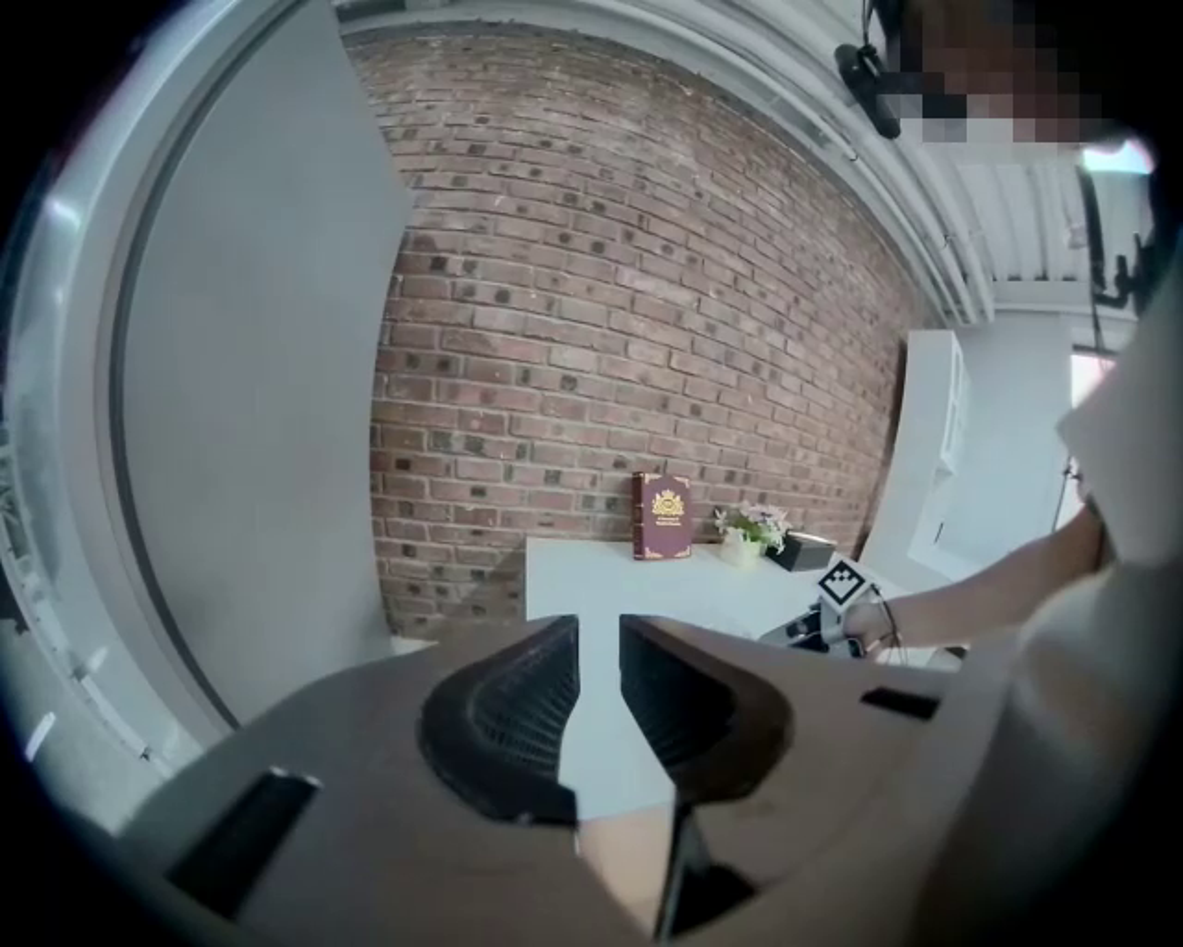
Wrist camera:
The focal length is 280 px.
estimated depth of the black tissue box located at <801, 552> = 27 inches
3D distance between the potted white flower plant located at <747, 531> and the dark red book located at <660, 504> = 11 inches
